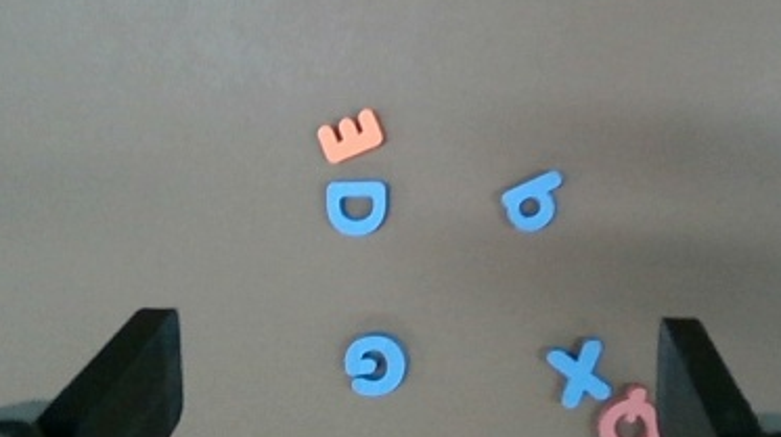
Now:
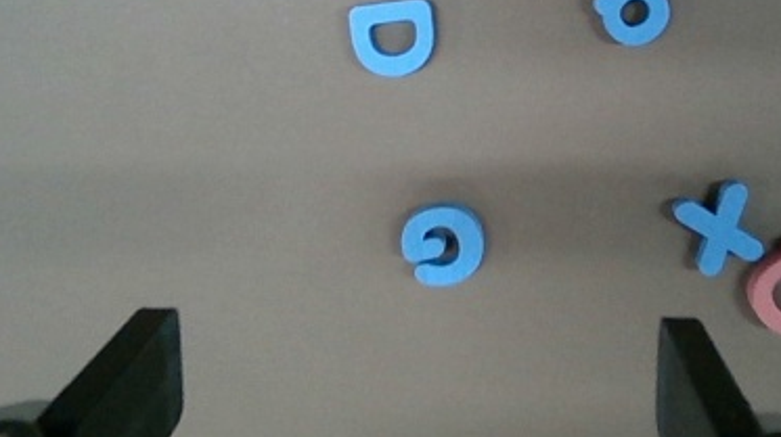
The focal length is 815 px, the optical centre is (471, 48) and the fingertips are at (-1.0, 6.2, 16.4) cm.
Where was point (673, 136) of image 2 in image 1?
[551, 300]
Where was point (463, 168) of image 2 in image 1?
[397, 308]
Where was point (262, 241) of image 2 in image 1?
[240, 349]
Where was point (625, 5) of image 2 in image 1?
[523, 201]
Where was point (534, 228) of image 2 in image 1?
[444, 359]
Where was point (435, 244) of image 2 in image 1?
[369, 363]
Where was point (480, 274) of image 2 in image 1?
[400, 390]
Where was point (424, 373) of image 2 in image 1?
out of view
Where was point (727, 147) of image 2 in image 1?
[590, 311]
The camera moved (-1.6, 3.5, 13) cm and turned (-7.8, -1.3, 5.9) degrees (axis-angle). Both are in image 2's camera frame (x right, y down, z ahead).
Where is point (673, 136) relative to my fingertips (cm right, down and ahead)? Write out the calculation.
Match in image 1: (551, 300)
Lens distortion: small
Corrected for the turn = (551, 300) rotated by (7.8, 1.3, -5.9) degrees = (586, 173)
Shift in x = 586 - 673 = -87 px
Pixels from centre = 586 - 471 = 115 px
Depth = (focal length * move right - pixels from centre * move ahead) / shift = (815 * (-1.6) - 115 * 13) / (-87) = (-1304 - 1495) / (-87) = -2799 / (-87) = 32.2 cm
Right of the camera = (x - centre x) * depth / focal length = (673 - 471) * 32.2 / 815 = 8.0 cm
Down from the camera = (y - centre y) * depth / focal length = (136 - 48) * 32.2 / 815 = 3.5 cm
Offset = (right, down, depth) - fingertips = (8.0, 3.5, 32.2) - (-1.0, 6.2, 16.4) = (9.0, -2.7, 15.8) cm
Would the fingertips close on that exact spot? no
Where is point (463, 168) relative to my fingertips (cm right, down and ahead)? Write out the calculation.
Match in image 1: (397, 308)
Lens distortion: small, but the shift is too small to rely on once the turn is undone
Depth by eye ≈ 32.1 cm
Right of the camera = (x - centre x) * depth / focal length = (463 - 471) * 32.1 / 815 = -0.3 cm
Down from the camera = (y - centre y) * depth / focal length = (168 - 48) * 32.1 / 815 = 4.7 cm
Offset = (right, down, depth) - fingertips = (-0.3, 4.7, 32.1) - (-1.0, 6.2, 16.4) = (0.7, -1.5, 15.7) cm
Would the fingertips close on that exact spot? no
